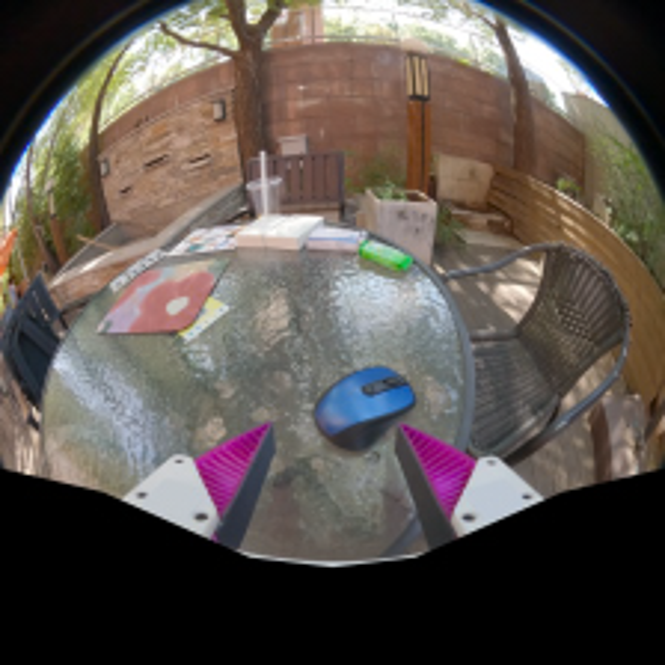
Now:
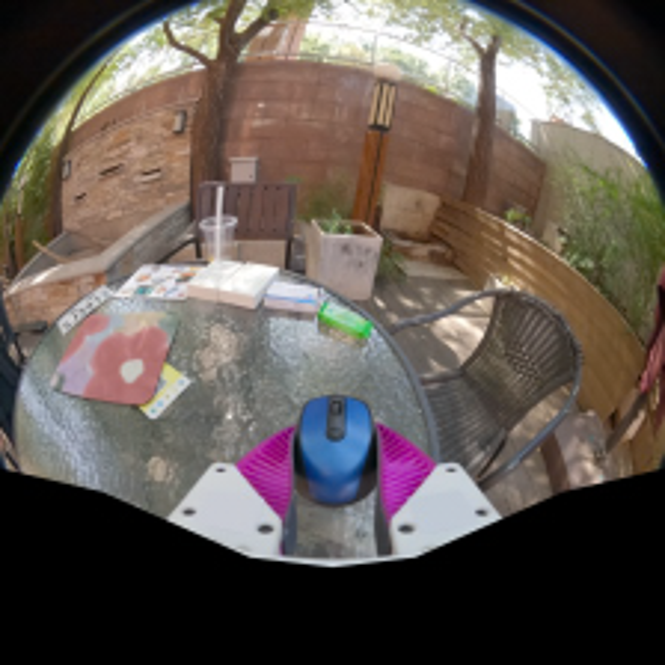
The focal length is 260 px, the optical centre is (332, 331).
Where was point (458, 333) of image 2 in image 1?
[517, 301]
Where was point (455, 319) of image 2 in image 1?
[514, 286]
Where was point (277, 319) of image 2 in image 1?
[321, 258]
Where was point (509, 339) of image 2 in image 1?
[560, 297]
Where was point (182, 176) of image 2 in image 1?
[232, 159]
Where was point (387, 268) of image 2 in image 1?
[446, 236]
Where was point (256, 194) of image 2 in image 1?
[305, 165]
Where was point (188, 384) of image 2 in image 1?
[227, 310]
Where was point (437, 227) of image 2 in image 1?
[494, 196]
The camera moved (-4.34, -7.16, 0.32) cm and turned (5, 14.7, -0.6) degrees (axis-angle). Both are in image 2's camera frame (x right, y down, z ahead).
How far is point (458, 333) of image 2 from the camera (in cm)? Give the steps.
Match in image 1: (517, 301)
Lens distortion: too large to triangulate
Estimated depth: about 181.7 cm
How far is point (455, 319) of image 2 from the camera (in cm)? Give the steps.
Match in image 1: (514, 286)
Lens distortion: too large to triangulate
Estimated depth: about 199.0 cm
